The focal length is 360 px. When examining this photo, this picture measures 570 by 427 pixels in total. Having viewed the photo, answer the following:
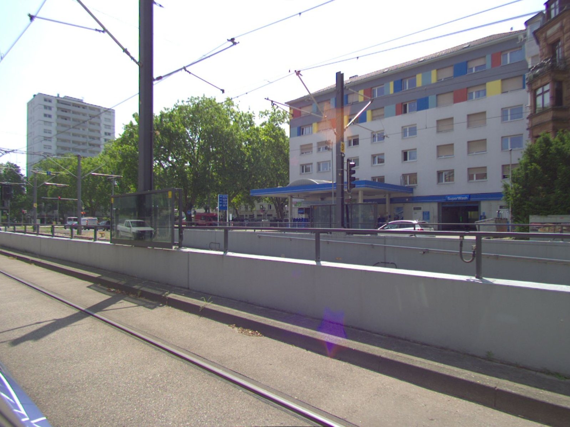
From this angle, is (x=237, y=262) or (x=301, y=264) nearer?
(x=301, y=264)

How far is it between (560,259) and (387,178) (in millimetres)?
35172

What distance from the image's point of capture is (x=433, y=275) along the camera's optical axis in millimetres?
11338

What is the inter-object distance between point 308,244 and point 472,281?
6.37 metres

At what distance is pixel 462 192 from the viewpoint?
37.5 m

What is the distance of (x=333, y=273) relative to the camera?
13.0m

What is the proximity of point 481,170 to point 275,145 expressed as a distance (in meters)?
36.3

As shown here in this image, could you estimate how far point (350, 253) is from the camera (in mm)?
13498

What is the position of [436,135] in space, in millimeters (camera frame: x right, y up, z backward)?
(17006, 8557, -39492)

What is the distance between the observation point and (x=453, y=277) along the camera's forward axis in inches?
432

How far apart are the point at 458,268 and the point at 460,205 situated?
3087 cm

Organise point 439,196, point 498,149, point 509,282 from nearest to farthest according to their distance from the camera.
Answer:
point 509,282 < point 498,149 < point 439,196

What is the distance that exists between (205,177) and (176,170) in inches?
219

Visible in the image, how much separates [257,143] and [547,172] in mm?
45524

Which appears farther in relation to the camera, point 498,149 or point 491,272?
point 498,149

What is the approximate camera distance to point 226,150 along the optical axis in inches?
2111

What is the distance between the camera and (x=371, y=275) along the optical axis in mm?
12347

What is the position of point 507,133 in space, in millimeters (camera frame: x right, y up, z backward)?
(22117, 7669, -34834)

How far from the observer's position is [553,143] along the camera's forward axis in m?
20.3

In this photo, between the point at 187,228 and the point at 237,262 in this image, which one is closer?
the point at 187,228

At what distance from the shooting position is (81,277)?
8812 mm

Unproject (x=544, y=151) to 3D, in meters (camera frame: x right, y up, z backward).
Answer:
(15.49, 3.60, -20.92)

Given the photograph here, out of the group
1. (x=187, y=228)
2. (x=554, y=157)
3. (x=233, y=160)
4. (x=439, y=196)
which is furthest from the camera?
(x=233, y=160)
